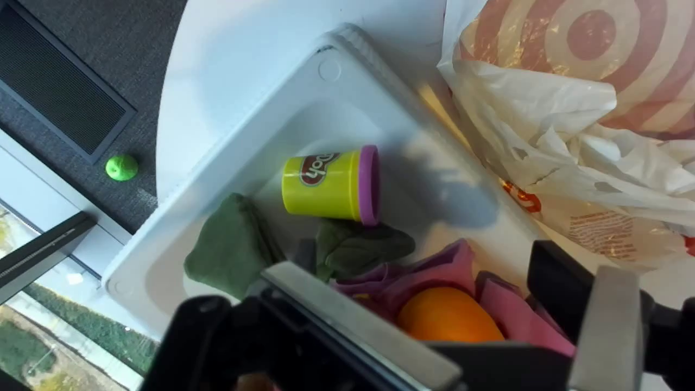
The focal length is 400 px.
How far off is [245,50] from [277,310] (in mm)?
347

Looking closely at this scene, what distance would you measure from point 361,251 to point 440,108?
22.9cm

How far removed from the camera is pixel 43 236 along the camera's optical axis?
3.561 ft

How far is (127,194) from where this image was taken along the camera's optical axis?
4.064ft

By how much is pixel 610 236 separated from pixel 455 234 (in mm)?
228

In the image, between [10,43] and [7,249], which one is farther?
[7,249]

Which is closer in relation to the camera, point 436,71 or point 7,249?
point 436,71

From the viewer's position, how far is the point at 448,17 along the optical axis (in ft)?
1.178

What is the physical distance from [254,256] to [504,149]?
0.219 meters

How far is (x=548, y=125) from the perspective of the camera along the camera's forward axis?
30.6 cm

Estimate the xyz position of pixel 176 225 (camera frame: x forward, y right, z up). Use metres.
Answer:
(0.282, -0.123, -0.020)

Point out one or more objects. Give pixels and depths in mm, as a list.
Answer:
- purple lid (370, 185): 230 mm

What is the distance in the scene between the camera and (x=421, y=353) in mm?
80

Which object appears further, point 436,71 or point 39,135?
point 39,135

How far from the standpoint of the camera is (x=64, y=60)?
1.114 metres

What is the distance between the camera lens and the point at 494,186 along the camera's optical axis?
279mm

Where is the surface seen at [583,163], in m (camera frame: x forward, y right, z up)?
(0.310, 0.183, 0.027)

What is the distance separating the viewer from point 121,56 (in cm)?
110.1
